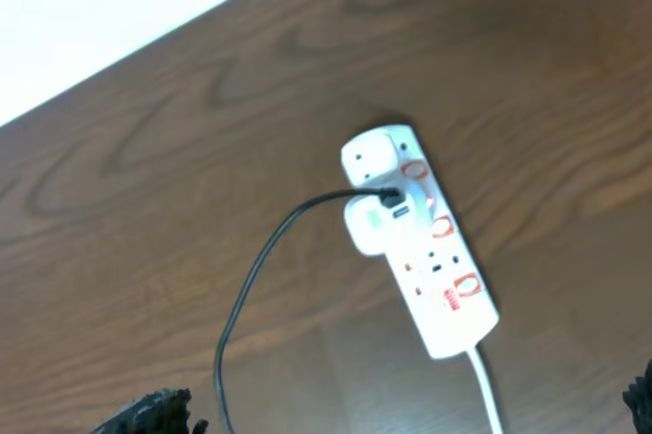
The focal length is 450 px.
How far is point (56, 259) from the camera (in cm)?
48.5
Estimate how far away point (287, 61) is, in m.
0.454
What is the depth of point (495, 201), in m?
0.408
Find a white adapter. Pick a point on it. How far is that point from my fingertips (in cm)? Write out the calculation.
Where the fingertips would meet: pixel (393, 413), depth: about 9.5 cm
White adapter: pixel (403, 228), depth: about 36.3 cm
Ahead = object depth - fingertip depth = 36.3 - 9.5 = 26.8 cm
Right of the fingertips: about 0.7 cm
Down from the fingertips: about -5.0 cm
Straight-line distance = sqrt(ahead^2 + right^2 + down^2) = sqrt(26.8^2 + 0.7^2 + (-5.0)^2) = 27.3 cm
